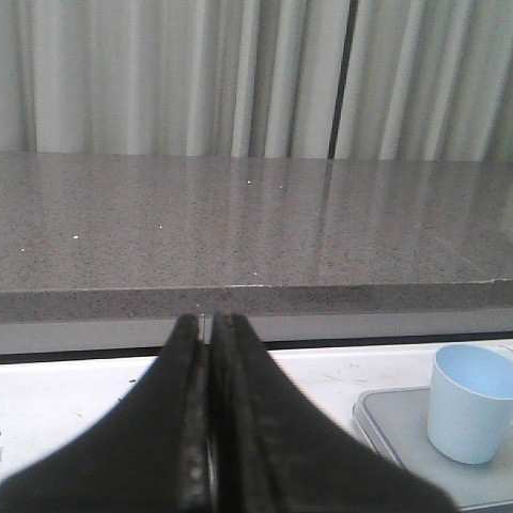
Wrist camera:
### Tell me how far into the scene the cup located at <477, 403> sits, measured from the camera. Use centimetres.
From the lens, the cup located at <477, 403> is about 42.9 centimetres away.

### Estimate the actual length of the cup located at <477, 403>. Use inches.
The estimated length of the cup located at <477, 403> is 4.0 inches.

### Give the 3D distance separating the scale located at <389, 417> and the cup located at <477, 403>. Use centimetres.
The distance separating the scale located at <389, 417> and the cup located at <477, 403> is roughly 10.2 centimetres.

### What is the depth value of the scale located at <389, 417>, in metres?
The distance between the lens and the scale located at <389, 417> is 0.512 metres.

